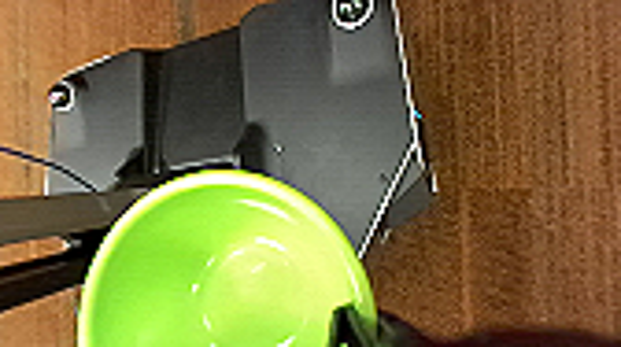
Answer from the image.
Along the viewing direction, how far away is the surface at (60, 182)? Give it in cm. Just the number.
59.9

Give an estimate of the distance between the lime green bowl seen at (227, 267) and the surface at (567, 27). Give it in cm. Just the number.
74.3

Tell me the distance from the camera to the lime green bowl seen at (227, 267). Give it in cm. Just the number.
17.0

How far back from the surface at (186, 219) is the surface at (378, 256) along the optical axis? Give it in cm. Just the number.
54.3

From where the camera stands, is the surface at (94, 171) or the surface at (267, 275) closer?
surface at (267, 275)

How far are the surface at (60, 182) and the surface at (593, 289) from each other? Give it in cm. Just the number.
97.6

